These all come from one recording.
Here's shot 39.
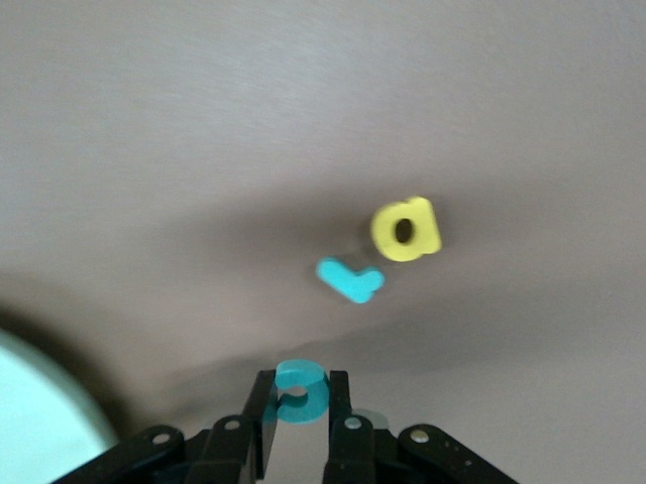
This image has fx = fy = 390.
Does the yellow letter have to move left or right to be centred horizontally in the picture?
left
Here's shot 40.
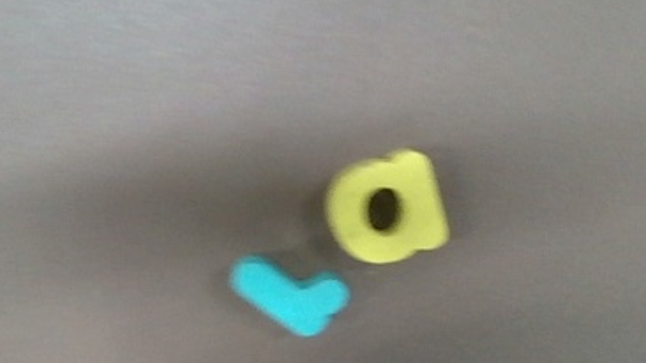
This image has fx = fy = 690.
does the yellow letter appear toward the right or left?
right
